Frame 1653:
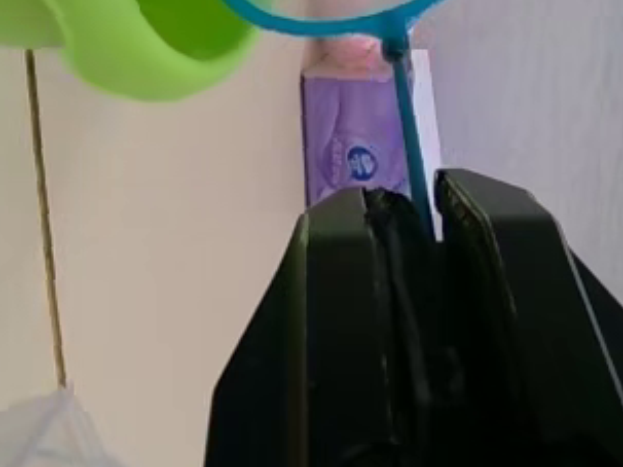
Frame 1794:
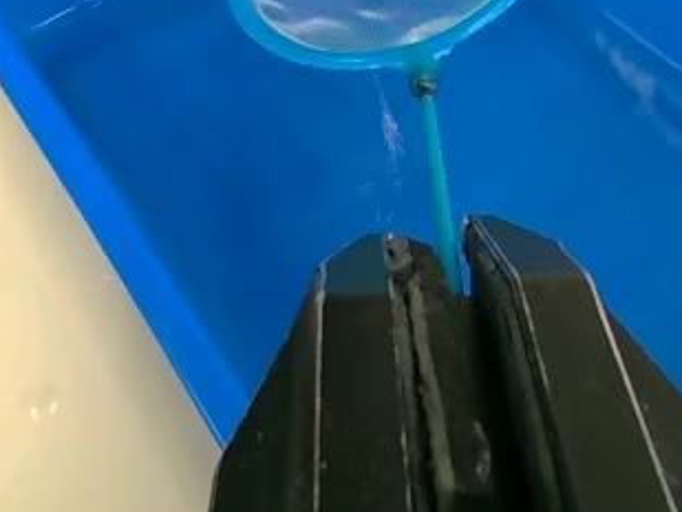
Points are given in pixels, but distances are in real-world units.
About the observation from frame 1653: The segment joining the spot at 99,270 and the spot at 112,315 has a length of 2 cm.
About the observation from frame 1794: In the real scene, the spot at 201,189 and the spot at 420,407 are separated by 23 cm, point to point.
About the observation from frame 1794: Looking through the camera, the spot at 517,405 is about 6 cm away.
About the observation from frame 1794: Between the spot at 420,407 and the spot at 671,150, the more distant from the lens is the spot at 671,150.
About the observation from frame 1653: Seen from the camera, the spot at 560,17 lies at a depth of 58 cm.
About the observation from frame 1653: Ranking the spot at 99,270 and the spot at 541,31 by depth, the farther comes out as the spot at 541,31.
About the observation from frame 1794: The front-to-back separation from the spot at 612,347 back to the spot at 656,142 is 19 cm.
